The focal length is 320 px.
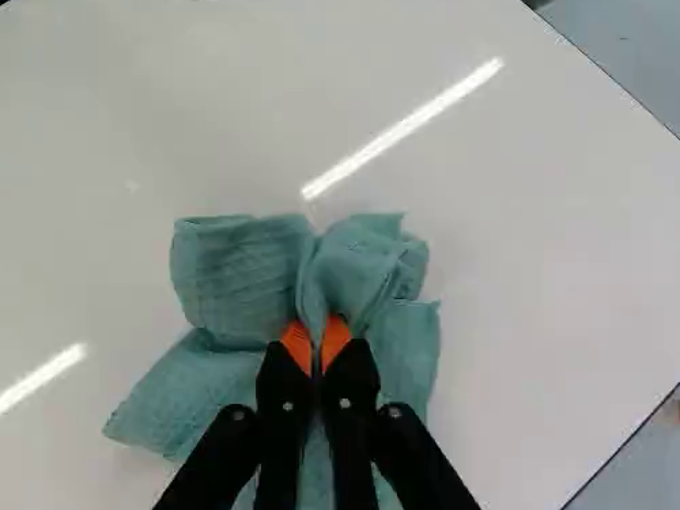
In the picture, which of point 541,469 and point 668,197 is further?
point 668,197

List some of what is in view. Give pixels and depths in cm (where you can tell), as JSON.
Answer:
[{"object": "white table", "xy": [578, 223], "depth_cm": 25.0}, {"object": "green towel", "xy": [238, 275]}]

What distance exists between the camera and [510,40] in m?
0.296

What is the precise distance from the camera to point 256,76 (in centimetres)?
27.4

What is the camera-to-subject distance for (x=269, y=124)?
0.262m

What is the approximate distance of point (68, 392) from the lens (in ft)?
0.643

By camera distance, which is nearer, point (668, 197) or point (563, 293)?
point (563, 293)

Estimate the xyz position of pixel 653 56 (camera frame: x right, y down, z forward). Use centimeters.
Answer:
(114.0, -72.3, 126.5)

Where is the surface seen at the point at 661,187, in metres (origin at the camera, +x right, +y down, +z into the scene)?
(0.244, -0.051, 0.263)

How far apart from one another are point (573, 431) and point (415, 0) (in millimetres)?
360

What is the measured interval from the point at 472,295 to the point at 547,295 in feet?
0.170

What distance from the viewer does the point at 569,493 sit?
0.647ft

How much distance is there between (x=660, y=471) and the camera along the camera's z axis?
0.898 metres

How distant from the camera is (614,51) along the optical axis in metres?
1.261

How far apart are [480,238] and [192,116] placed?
24.2 cm

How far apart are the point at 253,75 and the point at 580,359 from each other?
32.3 cm

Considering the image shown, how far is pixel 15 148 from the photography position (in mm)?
243
